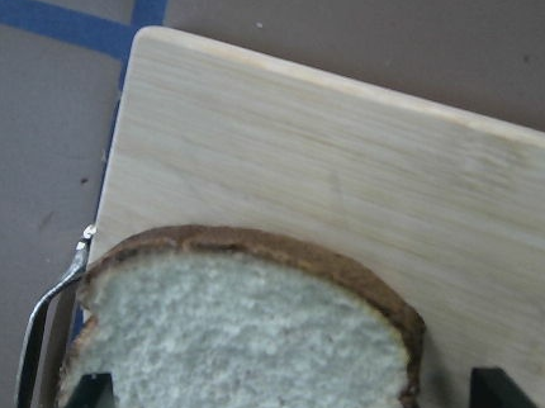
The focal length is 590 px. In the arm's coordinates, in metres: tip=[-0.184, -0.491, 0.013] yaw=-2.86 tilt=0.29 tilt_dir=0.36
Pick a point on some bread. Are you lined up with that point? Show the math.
Bread: pixel (255, 374)
Going straight down, the gripper lands at: (288, 384)
Offset right in the image: about -0.006 m
Offset up in the image: about 0.007 m
Image right, in the arm's axes = (cos(yaw), sin(yaw)) = (cos(-2.86), sin(-2.86)) = (-0.961, -0.278)
Image up, in the arm's axes = (-sin(yaw), cos(yaw)) = (0.278, -0.961)
Move = offset right * image right + offset up * image up = -0.006 * (-0.961, -0.278) + 0.007 * (0.278, -0.961) = (0.008, -0.005) m
Target = tip + move = (-0.184, -0.491) + (0.008, -0.005) = (-0.176, -0.496) m
Distance to move = sqrt(0.008^2 + (-0.005)^2) = 0.009 m
Lined up (within 0.02 m)? 0.009 < 0.02, so yes
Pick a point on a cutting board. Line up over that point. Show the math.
Cutting board: pixel (344, 159)
Going straight down, the gripper lands at: (288, 384)
Offset right in the image: about 0.015 m
Offset up in the image: about 0.062 m
Image right, in the arm's axes = (cos(yaw), sin(yaw)) = (cos(-2.86), sin(-2.86)) = (-0.961, -0.278)
Image up, in the arm's axes = (-sin(yaw), cos(yaw)) = (0.278, -0.961)
Move = offset right * image right + offset up * image up = 0.015 * (-0.961, -0.278) + 0.062 * (0.278, -0.961) = (0.003, -0.064) m
Target = tip + move = (-0.184, -0.491) + (0.003, -0.064) = (-0.181, -0.555) m
Distance to move = sqrt(0.003^2 + (-0.064)^2) = 0.064 m
Already lined up (within 0.02 m)? 0.064 >= 0.02, so no
